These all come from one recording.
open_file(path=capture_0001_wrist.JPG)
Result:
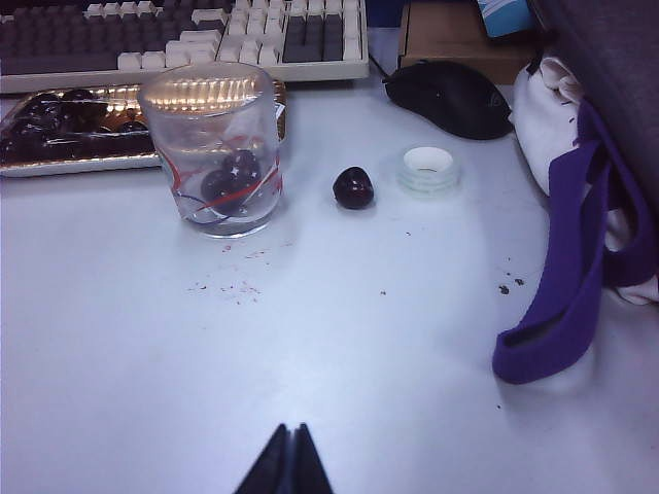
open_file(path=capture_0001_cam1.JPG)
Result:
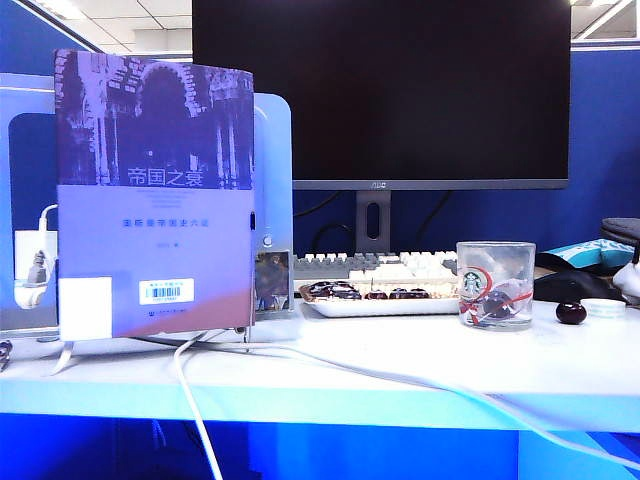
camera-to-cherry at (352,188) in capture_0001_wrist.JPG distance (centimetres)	32.1
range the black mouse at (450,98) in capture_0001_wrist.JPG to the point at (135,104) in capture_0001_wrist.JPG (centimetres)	28.0
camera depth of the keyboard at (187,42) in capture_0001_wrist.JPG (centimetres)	47.3
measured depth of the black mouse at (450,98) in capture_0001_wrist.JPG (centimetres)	39.8
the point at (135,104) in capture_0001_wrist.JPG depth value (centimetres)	42.7
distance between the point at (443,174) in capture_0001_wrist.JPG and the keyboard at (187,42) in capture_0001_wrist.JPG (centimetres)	30.7
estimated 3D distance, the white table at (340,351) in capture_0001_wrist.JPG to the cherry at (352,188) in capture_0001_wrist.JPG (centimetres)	12.2
